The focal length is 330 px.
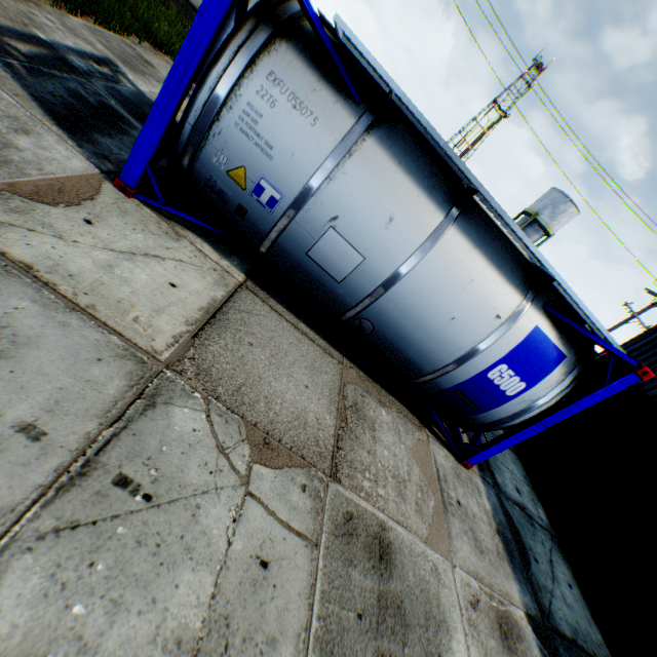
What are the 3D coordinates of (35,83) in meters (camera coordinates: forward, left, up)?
(4.32, 3.85, 3.22)

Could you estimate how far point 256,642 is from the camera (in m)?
2.08

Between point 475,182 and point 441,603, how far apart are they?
14.9 feet

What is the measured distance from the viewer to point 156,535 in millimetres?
2082

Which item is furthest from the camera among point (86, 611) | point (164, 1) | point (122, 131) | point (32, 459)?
point (164, 1)

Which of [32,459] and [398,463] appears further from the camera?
[398,463]

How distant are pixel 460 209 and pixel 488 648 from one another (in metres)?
4.89

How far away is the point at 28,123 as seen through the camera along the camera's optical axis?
3.72 meters

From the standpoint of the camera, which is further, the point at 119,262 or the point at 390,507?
the point at 390,507

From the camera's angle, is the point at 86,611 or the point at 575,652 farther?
the point at 575,652

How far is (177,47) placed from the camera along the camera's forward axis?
10.9 m

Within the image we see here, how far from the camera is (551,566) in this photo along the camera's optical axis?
5.68 metres

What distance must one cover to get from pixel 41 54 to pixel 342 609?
8.01m

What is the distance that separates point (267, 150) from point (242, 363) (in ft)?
7.96

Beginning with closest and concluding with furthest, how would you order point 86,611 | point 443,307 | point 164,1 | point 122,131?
point 86,611 < point 443,307 < point 122,131 < point 164,1

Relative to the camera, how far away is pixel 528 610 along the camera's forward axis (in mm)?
4355

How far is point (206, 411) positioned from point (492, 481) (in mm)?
5773

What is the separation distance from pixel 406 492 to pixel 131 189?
201 inches

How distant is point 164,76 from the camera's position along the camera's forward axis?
8.43 meters

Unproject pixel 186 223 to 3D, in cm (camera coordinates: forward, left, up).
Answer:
(467, 202, 150)

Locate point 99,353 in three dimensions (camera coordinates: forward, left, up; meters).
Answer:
(2.58, 1.80, -0.20)

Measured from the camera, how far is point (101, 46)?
6.73m

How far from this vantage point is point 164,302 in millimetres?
3410
